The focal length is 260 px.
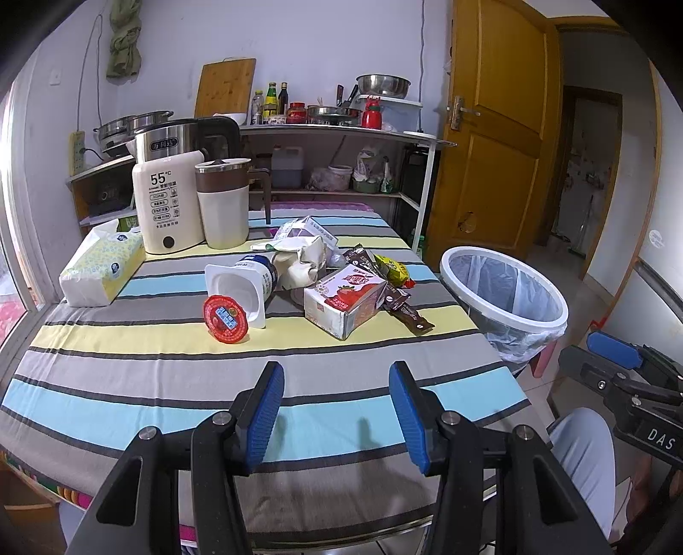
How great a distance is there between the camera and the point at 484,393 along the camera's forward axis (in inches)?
7.71

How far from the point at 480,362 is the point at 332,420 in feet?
0.510

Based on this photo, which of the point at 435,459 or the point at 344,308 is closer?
the point at 435,459

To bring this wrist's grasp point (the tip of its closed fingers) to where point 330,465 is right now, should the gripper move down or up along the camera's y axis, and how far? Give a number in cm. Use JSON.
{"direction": "down", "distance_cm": 7.3}

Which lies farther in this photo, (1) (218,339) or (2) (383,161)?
(2) (383,161)

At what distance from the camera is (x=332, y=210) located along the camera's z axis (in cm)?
56.7

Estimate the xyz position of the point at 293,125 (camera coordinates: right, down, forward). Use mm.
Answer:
(-167, -637, 803)

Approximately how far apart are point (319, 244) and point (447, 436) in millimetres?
205

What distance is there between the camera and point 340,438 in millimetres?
162

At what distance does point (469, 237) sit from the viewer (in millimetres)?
1310

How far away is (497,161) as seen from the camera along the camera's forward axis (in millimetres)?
1054

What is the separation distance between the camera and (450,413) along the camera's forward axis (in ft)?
0.253

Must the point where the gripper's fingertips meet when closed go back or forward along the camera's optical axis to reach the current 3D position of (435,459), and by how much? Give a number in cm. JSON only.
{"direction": "back", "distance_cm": 6.8}

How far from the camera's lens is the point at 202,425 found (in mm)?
69

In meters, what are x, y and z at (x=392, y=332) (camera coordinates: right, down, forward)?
(0.054, 0.034, 0.256)

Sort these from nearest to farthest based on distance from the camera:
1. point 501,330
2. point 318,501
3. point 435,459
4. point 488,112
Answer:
point 435,459 → point 318,501 → point 501,330 → point 488,112

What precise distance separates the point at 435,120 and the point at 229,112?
115.2 centimetres

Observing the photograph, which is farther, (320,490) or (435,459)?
(320,490)

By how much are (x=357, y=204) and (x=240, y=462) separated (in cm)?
134.6

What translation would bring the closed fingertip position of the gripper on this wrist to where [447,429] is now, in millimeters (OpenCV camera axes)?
(35, 7, -60)

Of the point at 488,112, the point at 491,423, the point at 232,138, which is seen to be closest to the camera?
the point at 491,423

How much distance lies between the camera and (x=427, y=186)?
3.331 feet

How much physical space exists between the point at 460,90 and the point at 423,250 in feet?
2.855

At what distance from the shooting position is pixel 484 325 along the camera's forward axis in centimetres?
30.9

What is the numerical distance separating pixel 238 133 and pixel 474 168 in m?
1.187

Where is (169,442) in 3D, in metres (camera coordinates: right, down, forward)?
(-0.056, 0.048, 0.064)

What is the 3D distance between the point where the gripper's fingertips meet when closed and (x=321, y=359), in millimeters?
95
